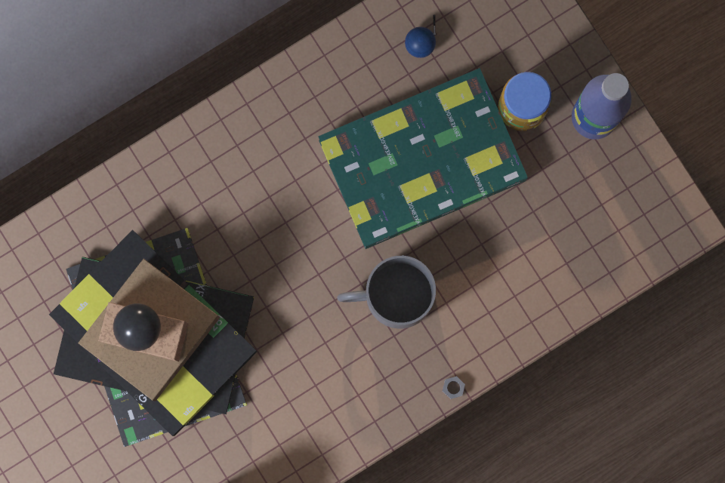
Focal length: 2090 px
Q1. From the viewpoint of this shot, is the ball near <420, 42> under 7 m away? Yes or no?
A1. Yes.

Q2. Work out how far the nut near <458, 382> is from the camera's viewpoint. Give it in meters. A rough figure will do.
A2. 2.6 m.

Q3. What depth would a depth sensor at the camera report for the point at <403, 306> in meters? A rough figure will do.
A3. 2.7 m.

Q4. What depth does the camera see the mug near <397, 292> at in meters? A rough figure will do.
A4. 2.7 m.

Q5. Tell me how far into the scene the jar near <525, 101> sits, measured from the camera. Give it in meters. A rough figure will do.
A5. 2.6 m.

